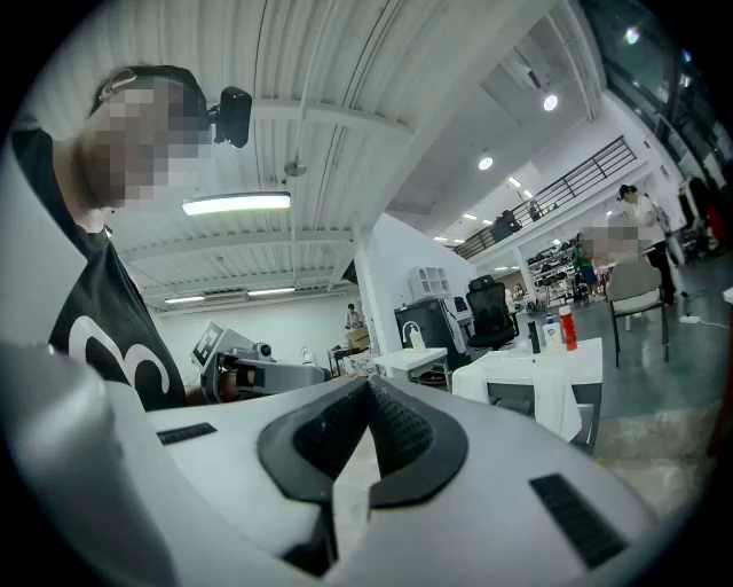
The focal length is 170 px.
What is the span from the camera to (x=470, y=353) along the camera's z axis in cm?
207.0

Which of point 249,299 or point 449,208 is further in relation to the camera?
point 449,208

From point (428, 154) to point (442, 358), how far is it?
18.799ft

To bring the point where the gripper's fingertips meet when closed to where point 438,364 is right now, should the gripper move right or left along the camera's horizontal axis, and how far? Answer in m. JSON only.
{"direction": "right", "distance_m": 0.664}

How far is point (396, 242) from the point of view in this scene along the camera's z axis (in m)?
3.876

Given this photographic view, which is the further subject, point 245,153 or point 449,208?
point 449,208

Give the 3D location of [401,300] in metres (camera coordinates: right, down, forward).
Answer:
(0.640, 0.191, 3.364)

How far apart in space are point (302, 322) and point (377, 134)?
4932 millimetres

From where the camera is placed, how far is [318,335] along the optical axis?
5117 millimetres

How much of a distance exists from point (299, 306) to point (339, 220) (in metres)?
3.406

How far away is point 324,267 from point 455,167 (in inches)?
218.05

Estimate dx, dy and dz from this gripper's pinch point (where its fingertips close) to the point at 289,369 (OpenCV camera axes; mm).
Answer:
(-75, 28, 53)

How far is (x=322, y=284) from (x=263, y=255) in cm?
236.9

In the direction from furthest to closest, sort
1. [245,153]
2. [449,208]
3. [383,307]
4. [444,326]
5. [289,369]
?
[449,208]
[383,307]
[444,326]
[245,153]
[289,369]

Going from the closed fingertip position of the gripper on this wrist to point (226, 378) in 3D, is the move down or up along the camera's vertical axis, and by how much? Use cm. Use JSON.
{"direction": "down", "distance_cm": 4.7}

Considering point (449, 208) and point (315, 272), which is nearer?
point (315, 272)

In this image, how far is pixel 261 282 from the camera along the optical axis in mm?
3756

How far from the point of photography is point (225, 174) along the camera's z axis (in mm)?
1302

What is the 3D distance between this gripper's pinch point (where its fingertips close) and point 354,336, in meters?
3.567

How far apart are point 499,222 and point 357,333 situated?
21.467 feet

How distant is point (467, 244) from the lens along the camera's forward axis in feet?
22.034

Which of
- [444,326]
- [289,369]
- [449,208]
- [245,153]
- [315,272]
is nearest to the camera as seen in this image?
[289,369]

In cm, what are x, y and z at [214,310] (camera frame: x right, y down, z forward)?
(-456.4, 55.7, 408.5)

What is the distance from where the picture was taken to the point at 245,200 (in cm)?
139.2

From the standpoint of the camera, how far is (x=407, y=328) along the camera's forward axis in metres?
2.136

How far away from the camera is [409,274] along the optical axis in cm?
372.1

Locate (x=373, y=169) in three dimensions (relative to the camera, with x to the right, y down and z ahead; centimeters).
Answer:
(5.9, -146.6, 181.7)
